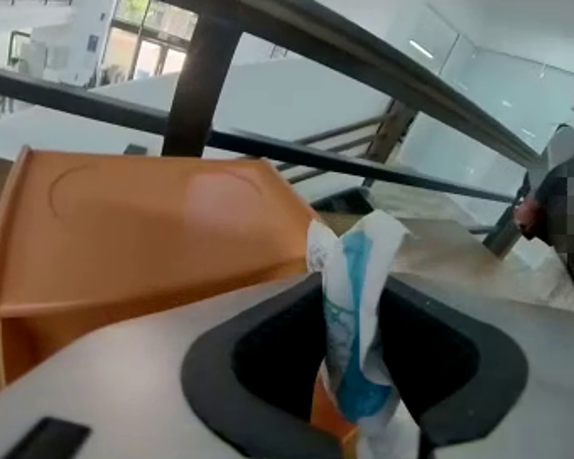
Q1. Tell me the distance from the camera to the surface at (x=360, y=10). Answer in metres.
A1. approximately 3.09 m

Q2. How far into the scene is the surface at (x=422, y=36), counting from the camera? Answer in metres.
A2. approximately 3.00 m

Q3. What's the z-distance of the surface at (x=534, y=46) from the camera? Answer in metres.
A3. approximately 2.10 m

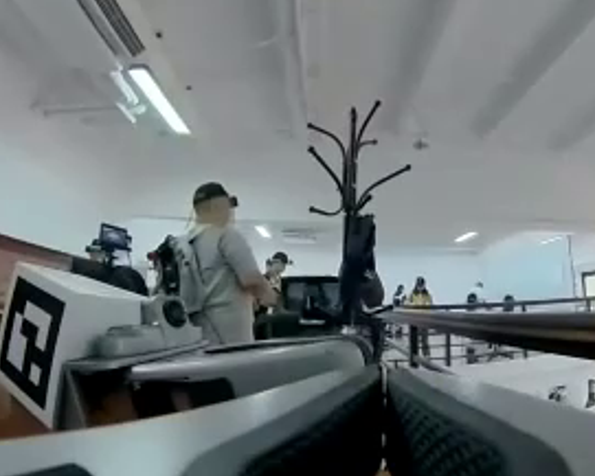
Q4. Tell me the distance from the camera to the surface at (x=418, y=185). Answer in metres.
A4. approximately 5.28 m

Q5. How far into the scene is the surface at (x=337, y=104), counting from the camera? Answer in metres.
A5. approximately 4.91 m

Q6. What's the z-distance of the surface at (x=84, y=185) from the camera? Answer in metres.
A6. approximately 4.86 m

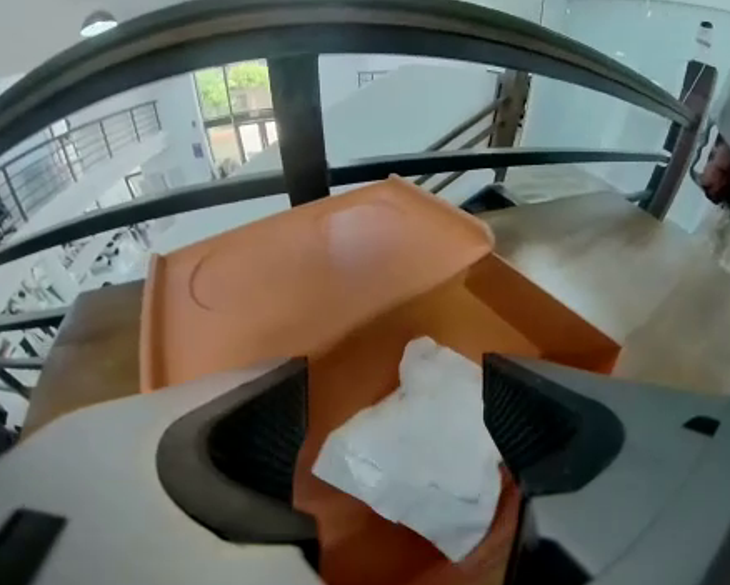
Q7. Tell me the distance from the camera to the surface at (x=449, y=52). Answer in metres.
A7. approximately 0.21 m

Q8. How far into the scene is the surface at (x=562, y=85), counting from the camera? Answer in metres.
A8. approximately 2.34 m

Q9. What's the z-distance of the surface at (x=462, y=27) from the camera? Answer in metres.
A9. approximately 0.18 m

